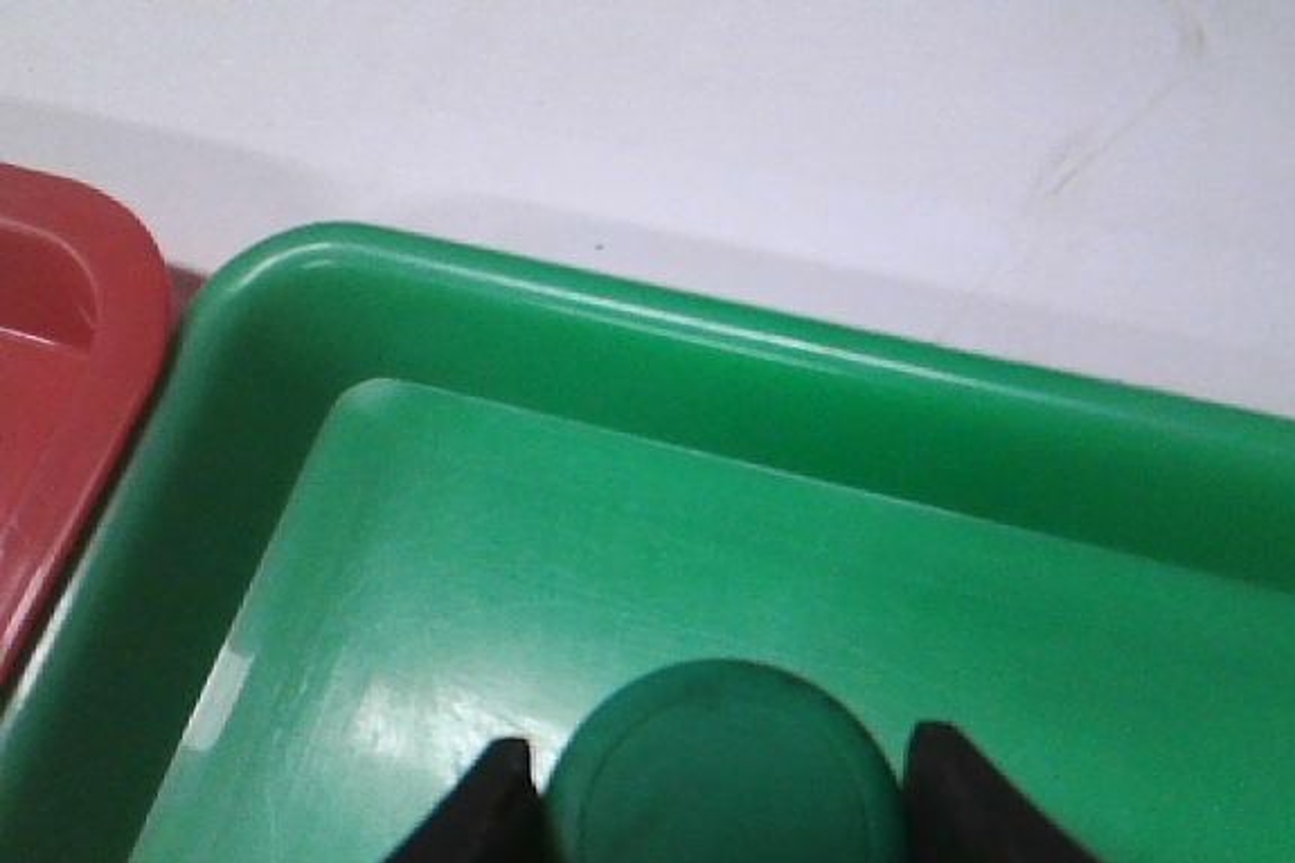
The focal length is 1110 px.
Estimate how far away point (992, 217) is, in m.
0.225
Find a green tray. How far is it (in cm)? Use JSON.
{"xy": [1163, 598], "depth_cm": 19.5}
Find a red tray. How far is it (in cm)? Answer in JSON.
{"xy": [82, 269], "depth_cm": 20.6}
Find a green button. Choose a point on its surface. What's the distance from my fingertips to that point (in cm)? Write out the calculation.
Where the fingertips would meet: at (741, 819), depth ≈ 11.7 cm
Green button: at (728, 828), depth ≈ 11.1 cm
Ahead = object depth - fingertip depth = 11.1 - 11.7 = -0.6 cm
Right of the fingertips ≈ -0.1 cm
Down from the fingertips ≈ -0.1 cm
Distance = sqrt(ahead^2 + right^2 + down^2) = sqrt((-0.6)^2 + (-0.1)^2 + (-0.1)^2) = 0.6 cm
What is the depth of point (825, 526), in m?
0.205
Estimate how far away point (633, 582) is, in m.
0.206
